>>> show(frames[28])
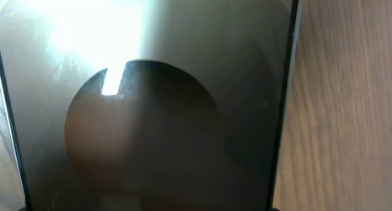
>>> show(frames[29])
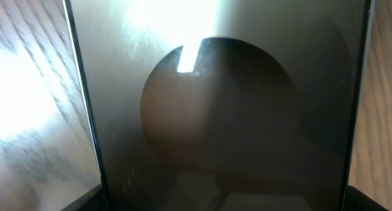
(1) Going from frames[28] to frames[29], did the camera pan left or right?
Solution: Left.
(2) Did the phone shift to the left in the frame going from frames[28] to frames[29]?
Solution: No.
